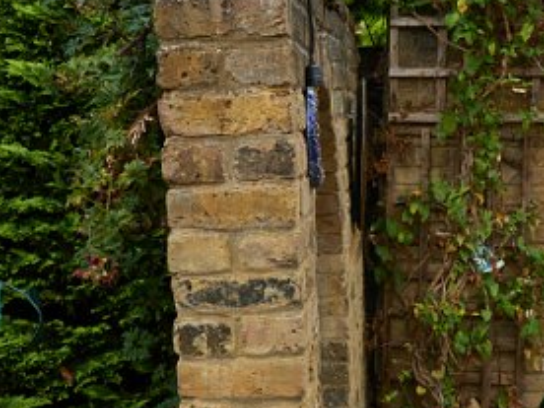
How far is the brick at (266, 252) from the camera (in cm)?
220.7
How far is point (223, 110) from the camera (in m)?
2.11
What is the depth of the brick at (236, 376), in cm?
222.7
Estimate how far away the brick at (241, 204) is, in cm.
215.8
